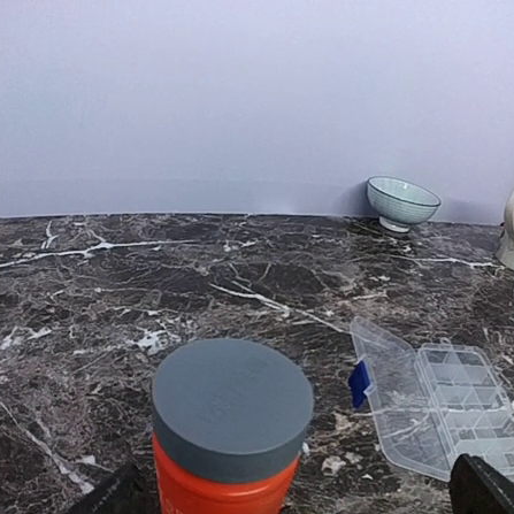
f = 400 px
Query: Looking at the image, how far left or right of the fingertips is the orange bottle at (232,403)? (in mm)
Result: left 21
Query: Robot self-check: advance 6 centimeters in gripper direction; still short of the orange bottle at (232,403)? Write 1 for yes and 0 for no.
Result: 0
